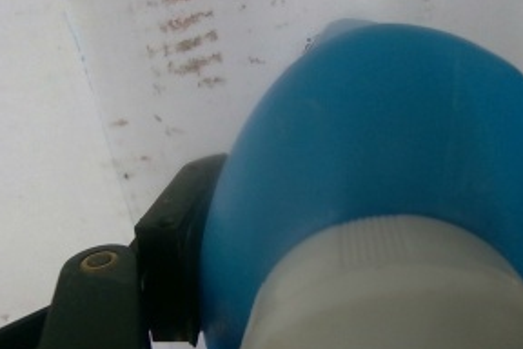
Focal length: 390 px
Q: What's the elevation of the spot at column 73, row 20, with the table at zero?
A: 0.0 cm
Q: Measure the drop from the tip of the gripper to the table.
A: 10.8 cm
